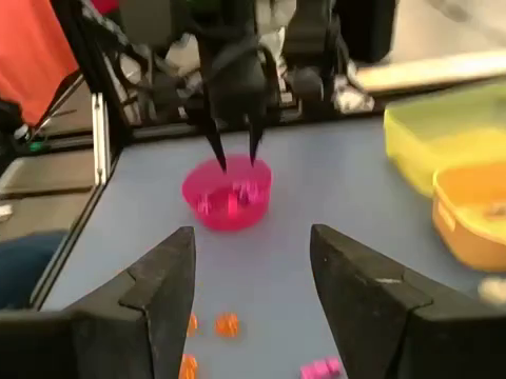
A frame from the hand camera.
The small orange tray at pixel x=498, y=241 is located 290 mm from the end effector's fingertips.
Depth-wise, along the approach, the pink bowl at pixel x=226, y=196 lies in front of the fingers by 347 mm.
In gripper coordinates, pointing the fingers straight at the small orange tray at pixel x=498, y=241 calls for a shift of 227 mm to the right and 88 mm down.
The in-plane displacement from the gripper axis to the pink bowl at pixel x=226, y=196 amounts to 1 mm to the left and 122 mm down.
